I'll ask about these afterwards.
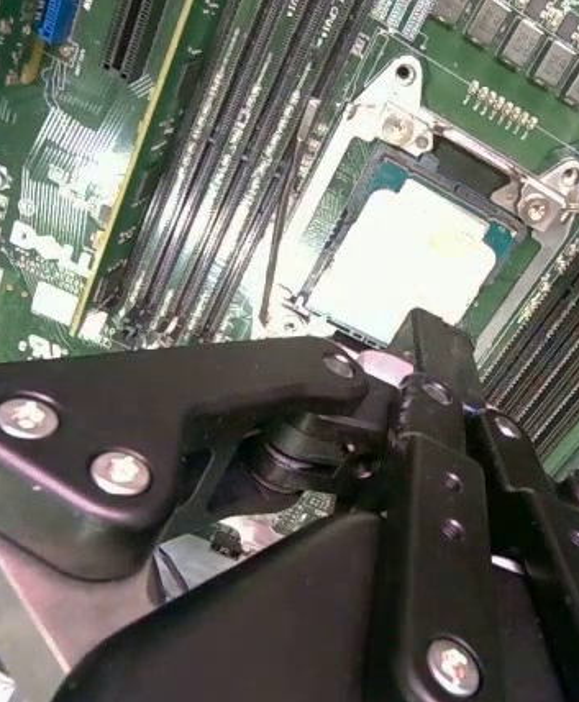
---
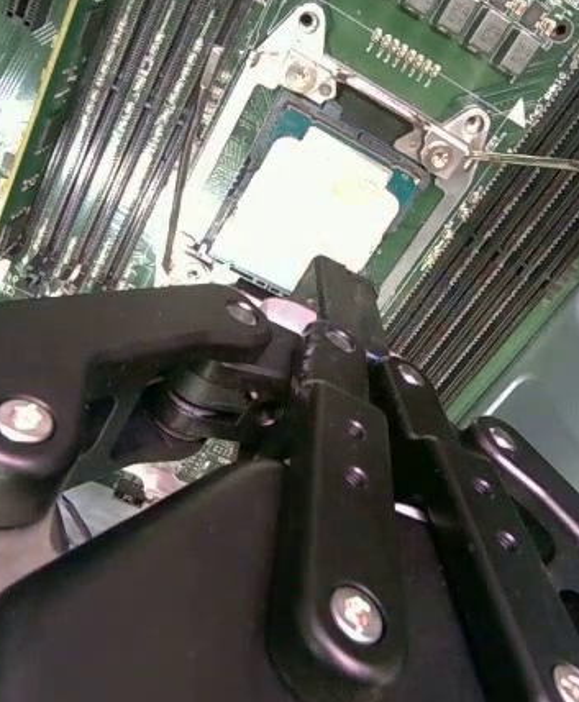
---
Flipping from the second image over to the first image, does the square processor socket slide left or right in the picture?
right
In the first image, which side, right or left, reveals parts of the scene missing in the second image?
left
